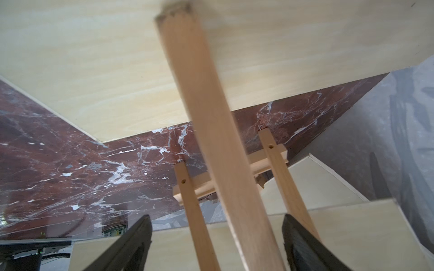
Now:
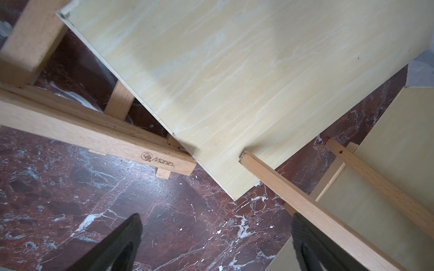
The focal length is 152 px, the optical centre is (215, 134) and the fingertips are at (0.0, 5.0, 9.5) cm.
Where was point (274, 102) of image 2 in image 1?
out of view
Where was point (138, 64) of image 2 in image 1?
out of view
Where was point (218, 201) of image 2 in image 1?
[59, 133]
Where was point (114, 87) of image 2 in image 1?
out of view
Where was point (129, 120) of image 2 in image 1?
out of view
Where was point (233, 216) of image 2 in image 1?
[100, 160]
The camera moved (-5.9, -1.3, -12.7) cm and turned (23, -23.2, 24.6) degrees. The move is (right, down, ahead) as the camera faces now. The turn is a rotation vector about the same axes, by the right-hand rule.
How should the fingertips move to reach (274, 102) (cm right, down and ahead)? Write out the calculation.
Same point in image 1: out of view, so can't triangulate
Estimated depth ≈ 20.7 cm
Right of the camera ≈ 8.0 cm
Down from the camera ≈ -4.1 cm
Offset = (right, down, depth) - fingertips = (8.0, -4.1, 20.7) - (0.0, 5.0, 9.5) = (8.0, -9.1, 11.2) cm
Would closing now pinch that exact spot? no
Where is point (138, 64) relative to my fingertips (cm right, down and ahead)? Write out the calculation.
Same point in image 1: out of view, so can't triangulate
Estimated depth ≈ 13.1 cm
Right of the camera ≈ -6.7 cm
Down from the camera ≈ -5.7 cm
Offset = (right, down, depth) - fingertips = (-6.7, -5.7, 13.1) - (0.0, 5.0, 9.5) = (-6.7, -10.7, 3.6) cm
Would closing now pinch that exact spot? no
